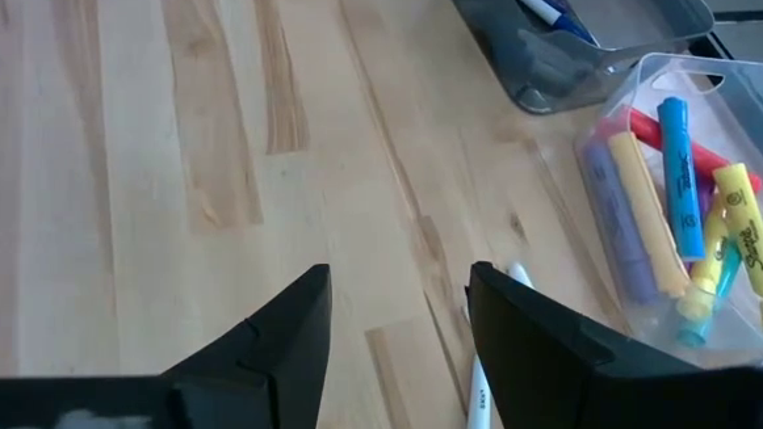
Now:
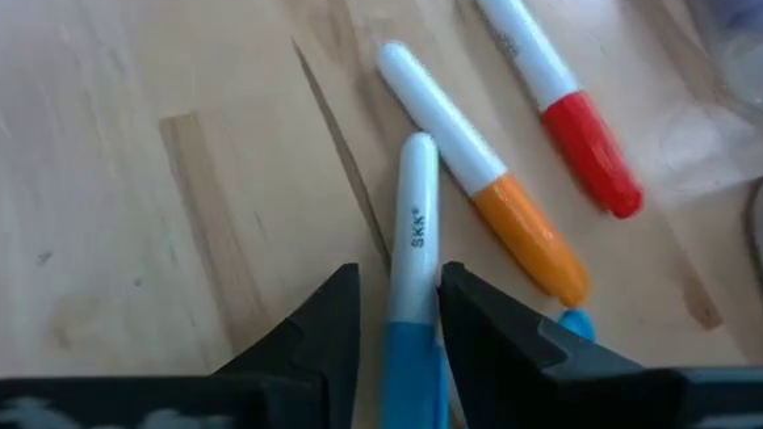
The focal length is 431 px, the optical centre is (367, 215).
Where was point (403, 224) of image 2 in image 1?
[476, 396]
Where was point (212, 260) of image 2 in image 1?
[388, 403]
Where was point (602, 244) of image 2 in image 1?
hidden
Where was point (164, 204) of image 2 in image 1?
[368, 373]
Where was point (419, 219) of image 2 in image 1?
[483, 395]
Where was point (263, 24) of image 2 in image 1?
[410, 282]
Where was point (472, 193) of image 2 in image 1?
hidden
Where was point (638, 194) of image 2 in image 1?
hidden
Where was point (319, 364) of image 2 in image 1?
on the gripper
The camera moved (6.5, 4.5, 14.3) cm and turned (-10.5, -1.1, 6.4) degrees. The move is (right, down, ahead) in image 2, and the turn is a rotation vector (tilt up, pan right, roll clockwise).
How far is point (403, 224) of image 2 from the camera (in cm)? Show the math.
Same point in image 1: (476, 396)
Lens distortion: small
Corrected for the turn = (476, 396) rotated by (10.5, 1.1, -6.4) degrees = (493, 297)
Shift in x = 493 − 403 = 90 px
Pixels from centre = 493 − 367 = 126 px
Depth = (focal length × move right − pixels from centre × move ahead) ÷ shift = (431 × 6.5 − 126 × 14.3) ÷ 90 = (2801.5 − 1801.8) ÷ 90 = 999.7 ÷ 90 = 11.1 cm
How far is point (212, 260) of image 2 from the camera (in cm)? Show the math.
Same point in image 1: (388, 403)
Lens distortion: small
Corrected for the turn = (388, 403) rotated by (10.5, 1.1, -6.4) degrees = (410, 312)
Shift in x = 410 − 212 = 198 px
Pixels from centre = 410 − 367 = 43 px
Depth = (focal length × move right − pixels from centre × move ahead) ÷ shift = (431 × 6.5 − 43 × 14.3) ÷ 198 = (2801.5 − 614.9) ÷ 198 = 2186.6 ÷ 198 = 11.0 cm
